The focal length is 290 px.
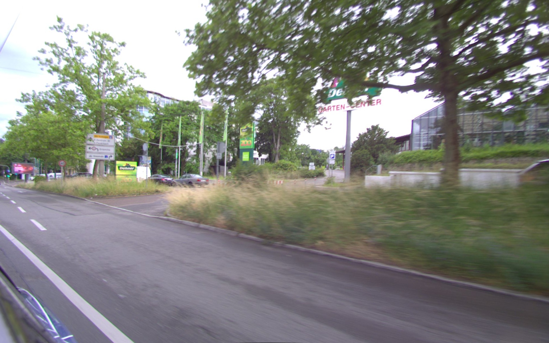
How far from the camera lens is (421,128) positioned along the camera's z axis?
88.7 ft

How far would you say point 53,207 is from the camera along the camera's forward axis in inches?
583

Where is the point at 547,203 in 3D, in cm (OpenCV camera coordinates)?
(538, 62, 553)

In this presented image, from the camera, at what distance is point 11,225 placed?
8.77m

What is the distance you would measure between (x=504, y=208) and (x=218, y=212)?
21.7 feet

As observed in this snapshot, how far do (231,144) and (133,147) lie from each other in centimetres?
1584

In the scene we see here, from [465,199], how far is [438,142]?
79.3ft

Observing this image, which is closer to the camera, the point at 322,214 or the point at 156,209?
the point at 322,214

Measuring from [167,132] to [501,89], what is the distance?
39.3m

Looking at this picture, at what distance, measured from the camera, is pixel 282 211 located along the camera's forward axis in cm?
694

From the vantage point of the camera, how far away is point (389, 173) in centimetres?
2084

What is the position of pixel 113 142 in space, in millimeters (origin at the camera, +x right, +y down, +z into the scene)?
(-12894, -2245, 23493)

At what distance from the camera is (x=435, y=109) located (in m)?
23.8

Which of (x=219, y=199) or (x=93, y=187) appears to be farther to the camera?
(x=93, y=187)

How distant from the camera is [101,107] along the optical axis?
2127cm

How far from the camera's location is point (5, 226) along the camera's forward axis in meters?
8.62

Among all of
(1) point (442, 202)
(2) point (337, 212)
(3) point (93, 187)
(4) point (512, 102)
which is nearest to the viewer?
(2) point (337, 212)

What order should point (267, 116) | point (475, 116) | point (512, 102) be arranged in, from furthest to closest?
point (267, 116)
point (475, 116)
point (512, 102)

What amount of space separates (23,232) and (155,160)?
38.8 metres

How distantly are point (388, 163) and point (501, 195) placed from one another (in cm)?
1862

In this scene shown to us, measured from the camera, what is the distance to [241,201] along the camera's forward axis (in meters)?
8.06

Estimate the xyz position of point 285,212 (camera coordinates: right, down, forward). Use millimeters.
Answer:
(387, 1010, 7090)

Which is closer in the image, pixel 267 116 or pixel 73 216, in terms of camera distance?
pixel 73 216
